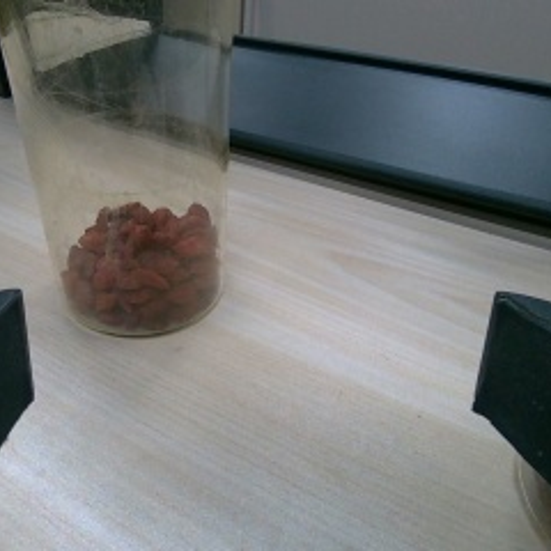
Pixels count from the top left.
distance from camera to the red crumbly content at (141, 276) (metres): 0.164
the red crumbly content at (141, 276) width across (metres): 0.053
